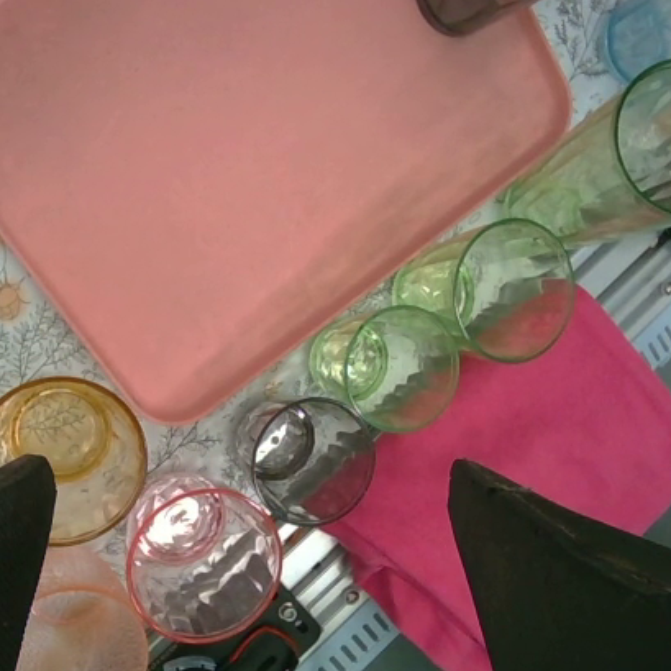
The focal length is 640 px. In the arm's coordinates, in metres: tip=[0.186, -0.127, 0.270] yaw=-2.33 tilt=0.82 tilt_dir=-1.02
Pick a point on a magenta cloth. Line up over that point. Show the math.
Magenta cloth: at (579, 422)
Where the gripper would land: (139, 385)
Gap right in the picture ~ 0.303 m
Gap up in the picture ~ -0.029 m
Picture right, in the arm's axes = (cos(yaw), sin(yaw)) = (cos(-2.33), sin(-2.33)) = (-0.688, -0.725)
Picture up, in the arm's axes = (-sin(yaw), cos(yaw)) = (0.725, -0.688)
Move = gap right * picture right + gap up * picture up = 0.303 * (-0.688, -0.725) + (-0.029) * (0.725, -0.688) = (-0.229, -0.200) m
Target = tip + move = (0.186, -0.127) + (-0.229, -0.200) = (-0.043, -0.327) m
Distance to move = sqrt((-0.229)**2 + (-0.200)**2) = 0.304 m
Lined up before the move (within 0.02 m)? 0.304 >= 0.02, so no
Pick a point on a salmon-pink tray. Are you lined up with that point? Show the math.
Salmon-pink tray: at (207, 168)
Where the gripper would land: (139, 385)
Gap right in the picture ~ 0.043 m
Gap up in the picture ~ 0.135 m
Picture right, in the arm's axes = (cos(yaw), sin(yaw)) = (cos(-2.33), sin(-2.33)) = (-0.688, -0.725)
Picture up, in the arm's axes = (-sin(yaw), cos(yaw)) = (0.725, -0.688)
Move = gap right * picture right + gap up * picture up = 0.043 * (-0.688, -0.725) + 0.135 * (0.725, -0.688) = (0.068, -0.124) m
Target = tip + move = (0.186, -0.127) + (0.068, -0.124) = (0.254, -0.251) m
Distance to move = sqrt(0.068**2 + (-0.124)**2) = 0.141 m
Lined up (within 0.02 m)? 0.141 >= 0.02, so no
